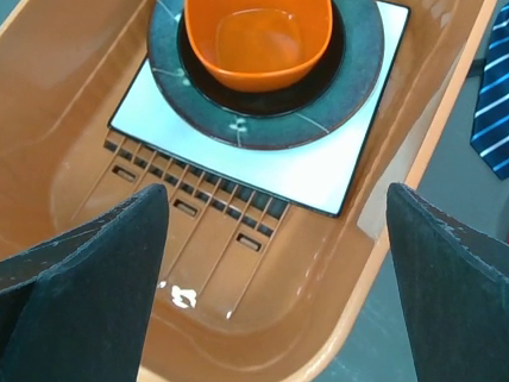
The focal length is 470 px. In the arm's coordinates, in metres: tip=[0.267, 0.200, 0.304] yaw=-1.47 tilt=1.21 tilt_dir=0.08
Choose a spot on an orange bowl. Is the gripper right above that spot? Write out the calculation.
Orange bowl: at (258, 0)
Going straight down, the gripper lands at: (263, 255)
Gap right in the picture ≈ -0.009 m
Gap up in the picture ≈ 0.220 m
Picture right, in the arm's axes = (cos(yaw), sin(yaw)) = (cos(-1.47), sin(-1.47)) = (0.101, -0.995)
Picture up, in the arm's axes = (-sin(yaw), cos(yaw)) = (0.995, 0.101)
Move = gap right × picture right + gap up × picture up = -0.009 × (0.101, -0.995) + 0.220 × (0.995, 0.101) = (0.218, 0.031) m
New position = tip + move = (0.267, 0.200) + (0.218, 0.031) = (0.485, 0.231) m
Length of the move = √(0.218² + 0.031²) = 0.220 m
Lined up (within 0.02 m)? 0.220 ≥ 0.02, so no
